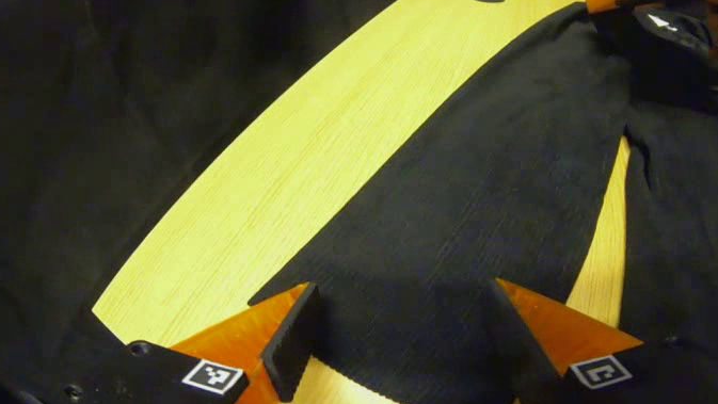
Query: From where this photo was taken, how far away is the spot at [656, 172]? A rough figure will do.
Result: 16cm
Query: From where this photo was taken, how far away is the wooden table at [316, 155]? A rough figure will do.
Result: 23cm
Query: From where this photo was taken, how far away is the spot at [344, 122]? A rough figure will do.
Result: 25cm
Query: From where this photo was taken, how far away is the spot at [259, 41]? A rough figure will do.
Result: 53cm
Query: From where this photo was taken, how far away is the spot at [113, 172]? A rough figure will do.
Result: 36cm
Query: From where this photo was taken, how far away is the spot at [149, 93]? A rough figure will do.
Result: 37cm
